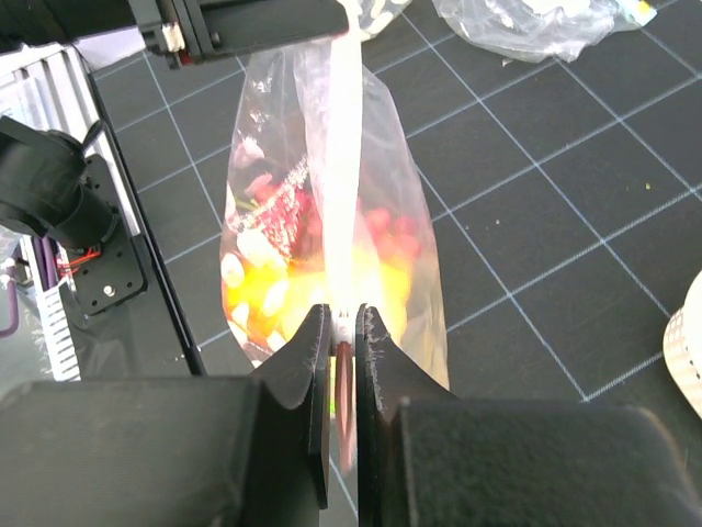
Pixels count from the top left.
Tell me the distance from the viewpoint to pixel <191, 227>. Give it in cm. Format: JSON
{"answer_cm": 47.2}
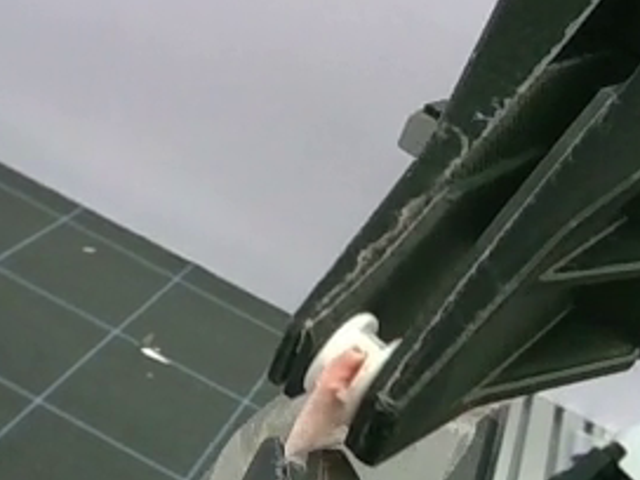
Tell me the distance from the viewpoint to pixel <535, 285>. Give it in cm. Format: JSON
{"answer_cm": 14.4}
